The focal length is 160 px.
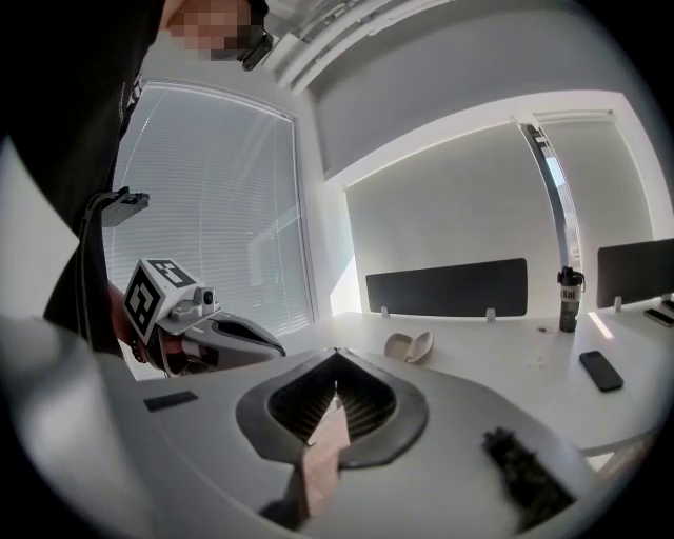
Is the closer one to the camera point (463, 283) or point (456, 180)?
point (463, 283)

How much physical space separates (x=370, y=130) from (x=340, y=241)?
0.869 meters

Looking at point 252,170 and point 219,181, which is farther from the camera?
point 252,170

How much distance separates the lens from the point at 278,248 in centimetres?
90.0

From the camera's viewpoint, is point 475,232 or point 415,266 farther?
point 415,266

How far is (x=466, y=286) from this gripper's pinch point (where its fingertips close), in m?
0.742

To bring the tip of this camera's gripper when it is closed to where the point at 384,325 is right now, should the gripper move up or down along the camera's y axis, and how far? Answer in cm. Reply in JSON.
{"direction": "down", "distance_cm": 23.2}

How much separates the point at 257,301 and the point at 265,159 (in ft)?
2.981

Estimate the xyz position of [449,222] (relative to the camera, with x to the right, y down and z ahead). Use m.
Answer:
(0.634, -0.263, 0.776)

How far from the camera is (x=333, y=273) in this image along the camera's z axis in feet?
3.711

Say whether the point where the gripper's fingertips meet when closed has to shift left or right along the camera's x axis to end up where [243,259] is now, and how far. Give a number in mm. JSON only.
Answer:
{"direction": "left", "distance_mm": 484}

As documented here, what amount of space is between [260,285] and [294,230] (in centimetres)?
40.7

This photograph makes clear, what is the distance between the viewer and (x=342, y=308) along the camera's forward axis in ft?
3.773

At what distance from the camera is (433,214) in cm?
83.1

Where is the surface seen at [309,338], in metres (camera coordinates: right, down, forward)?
(-0.139, 0.342, 0.736)

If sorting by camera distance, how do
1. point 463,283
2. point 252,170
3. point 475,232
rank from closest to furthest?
point 463,283
point 475,232
point 252,170

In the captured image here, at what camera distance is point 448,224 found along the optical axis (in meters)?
0.780

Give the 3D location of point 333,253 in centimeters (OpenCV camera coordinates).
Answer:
(-3.1, -11.5, 115.3)

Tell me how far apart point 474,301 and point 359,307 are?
2.736 feet

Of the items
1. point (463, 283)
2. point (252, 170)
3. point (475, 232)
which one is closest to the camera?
point (463, 283)

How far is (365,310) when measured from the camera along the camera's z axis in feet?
3.873

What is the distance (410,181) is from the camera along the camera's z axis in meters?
0.903

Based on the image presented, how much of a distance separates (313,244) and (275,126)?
991 millimetres

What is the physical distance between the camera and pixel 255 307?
77.3 centimetres

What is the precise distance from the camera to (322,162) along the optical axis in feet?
3.908

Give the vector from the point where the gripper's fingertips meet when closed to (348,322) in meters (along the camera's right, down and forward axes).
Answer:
(0.068, 0.259, 0.784)

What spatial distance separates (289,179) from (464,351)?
129.5 cm
